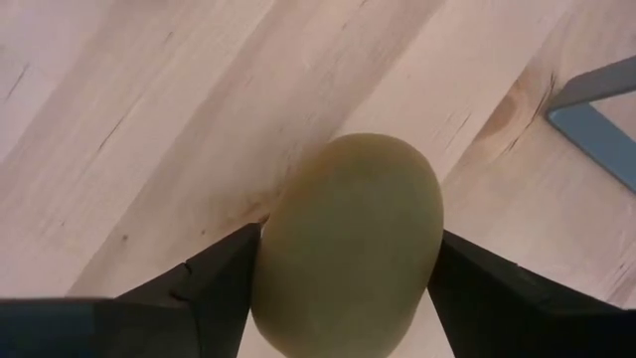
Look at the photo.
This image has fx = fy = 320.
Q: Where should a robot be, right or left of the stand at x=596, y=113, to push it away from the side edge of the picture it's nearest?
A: right
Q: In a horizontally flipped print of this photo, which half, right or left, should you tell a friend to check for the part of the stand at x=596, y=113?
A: left
